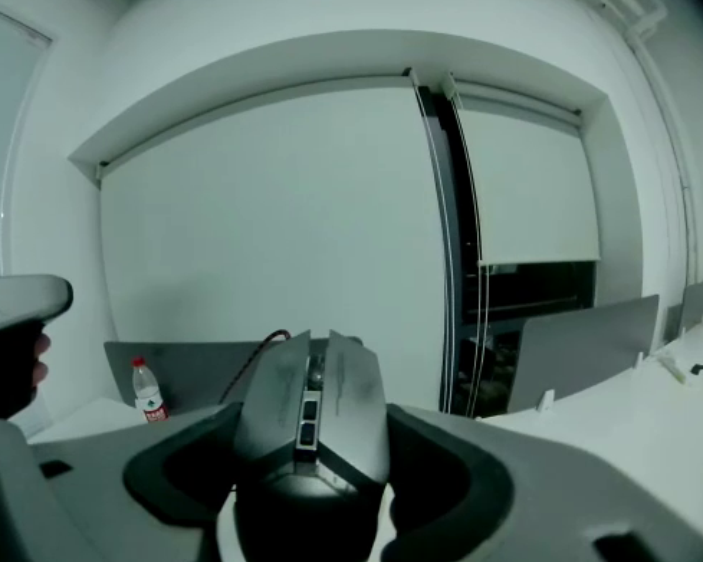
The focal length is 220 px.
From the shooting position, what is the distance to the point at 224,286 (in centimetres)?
57.2

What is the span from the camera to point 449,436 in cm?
6.4

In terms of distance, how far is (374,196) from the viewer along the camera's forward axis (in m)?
0.58

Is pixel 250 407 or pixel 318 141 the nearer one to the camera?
pixel 250 407

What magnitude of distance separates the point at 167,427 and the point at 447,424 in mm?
106

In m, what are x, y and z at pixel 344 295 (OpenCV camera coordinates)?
(-0.019, 0.039, 0.591)

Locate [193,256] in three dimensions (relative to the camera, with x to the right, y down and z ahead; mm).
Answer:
(-486, -86, 562)

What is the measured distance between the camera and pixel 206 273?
56.7 cm

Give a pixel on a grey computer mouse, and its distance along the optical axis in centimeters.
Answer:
(311, 407), 9.2 centimeters

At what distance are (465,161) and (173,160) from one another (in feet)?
3.14

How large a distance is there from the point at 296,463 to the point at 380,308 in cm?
53.4

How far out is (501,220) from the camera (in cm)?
64.3

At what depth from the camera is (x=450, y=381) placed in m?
0.61

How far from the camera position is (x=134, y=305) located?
0.56 m

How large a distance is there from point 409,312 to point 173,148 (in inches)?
36.93

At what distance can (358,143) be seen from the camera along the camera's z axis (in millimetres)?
566

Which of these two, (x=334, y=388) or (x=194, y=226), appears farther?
(x=194, y=226)

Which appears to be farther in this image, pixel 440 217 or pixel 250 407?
pixel 440 217
